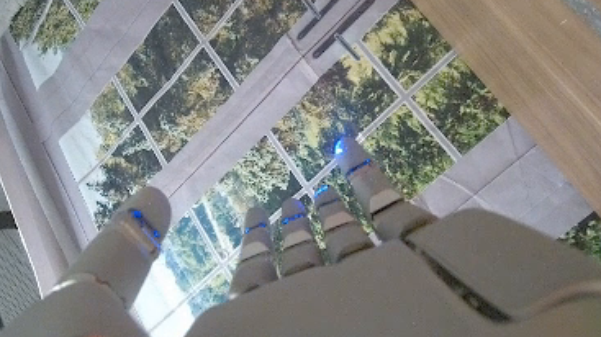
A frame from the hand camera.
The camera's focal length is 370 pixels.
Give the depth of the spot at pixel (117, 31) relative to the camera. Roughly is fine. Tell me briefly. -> Roughly 767 mm.
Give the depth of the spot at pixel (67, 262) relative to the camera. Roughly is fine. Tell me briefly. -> Roughly 725 mm.
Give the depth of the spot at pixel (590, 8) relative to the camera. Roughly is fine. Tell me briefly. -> Roughly 264 mm.
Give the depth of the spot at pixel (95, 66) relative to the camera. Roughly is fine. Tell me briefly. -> Roughly 780 mm.
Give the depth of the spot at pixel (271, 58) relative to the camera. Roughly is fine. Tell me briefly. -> Roughly 637 mm.
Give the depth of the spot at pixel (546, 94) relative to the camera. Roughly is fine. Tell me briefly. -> Roughly 391 mm.
